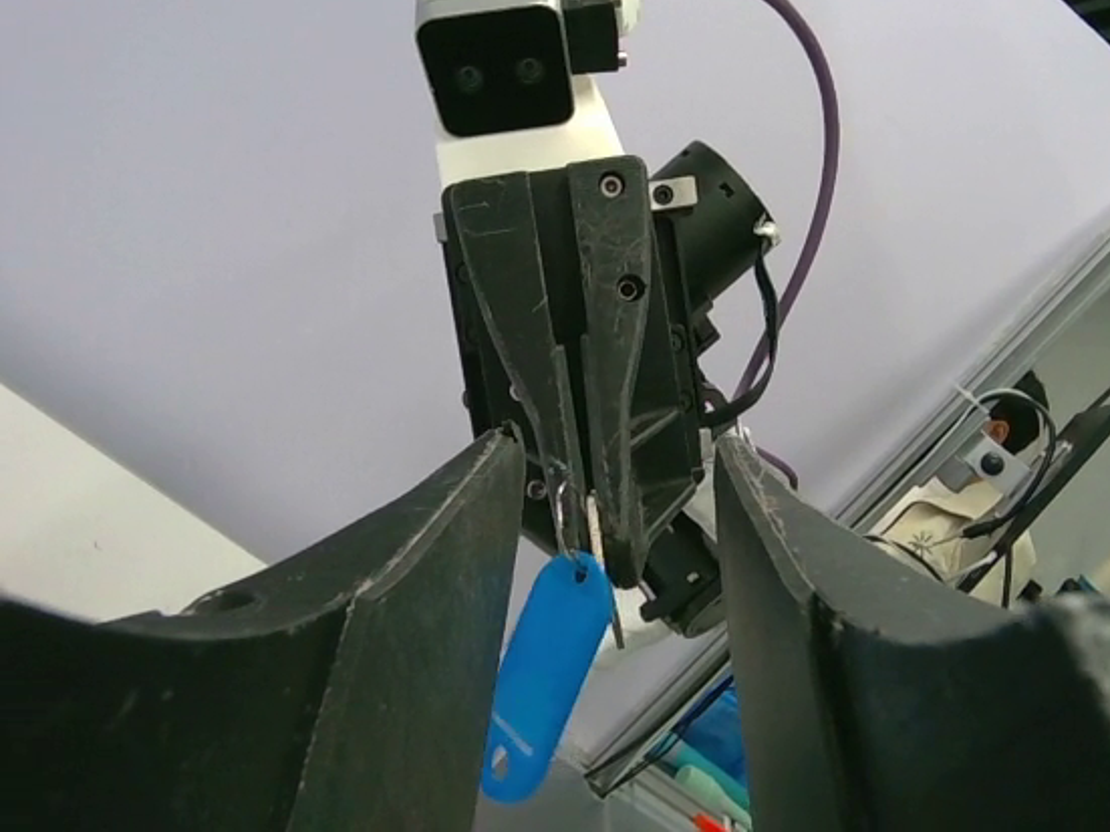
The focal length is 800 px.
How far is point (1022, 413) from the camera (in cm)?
78.8
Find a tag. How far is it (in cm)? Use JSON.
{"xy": [567, 615], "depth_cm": 15.4}
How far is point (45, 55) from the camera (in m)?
0.745
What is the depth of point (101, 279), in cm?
79.7
